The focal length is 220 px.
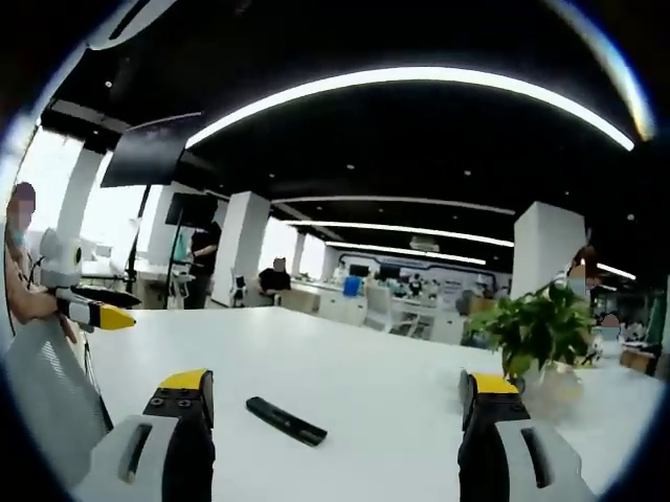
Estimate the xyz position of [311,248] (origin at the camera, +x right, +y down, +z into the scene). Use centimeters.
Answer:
(-54.4, -39.1, 475.4)

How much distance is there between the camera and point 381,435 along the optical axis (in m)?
0.284

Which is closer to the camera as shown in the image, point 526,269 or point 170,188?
point 526,269

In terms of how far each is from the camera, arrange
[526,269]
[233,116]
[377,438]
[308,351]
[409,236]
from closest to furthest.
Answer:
[377,438] < [308,351] < [233,116] < [526,269] < [409,236]

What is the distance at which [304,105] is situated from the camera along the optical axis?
1764 millimetres

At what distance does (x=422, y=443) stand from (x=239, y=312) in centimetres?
96.3

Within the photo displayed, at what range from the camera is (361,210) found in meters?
4.111

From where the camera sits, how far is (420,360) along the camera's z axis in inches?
27.92

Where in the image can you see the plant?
(536, 329)

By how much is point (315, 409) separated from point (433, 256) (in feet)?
14.934

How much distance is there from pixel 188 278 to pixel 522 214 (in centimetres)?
439.0

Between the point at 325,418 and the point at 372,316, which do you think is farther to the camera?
the point at 372,316

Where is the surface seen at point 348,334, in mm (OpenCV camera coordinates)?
(52, 310, 979)

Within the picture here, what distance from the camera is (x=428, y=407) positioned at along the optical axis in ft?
1.242

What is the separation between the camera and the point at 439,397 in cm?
42.1

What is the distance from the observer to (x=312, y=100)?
1694 millimetres

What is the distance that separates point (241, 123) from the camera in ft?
6.817

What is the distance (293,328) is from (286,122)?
2.225 meters
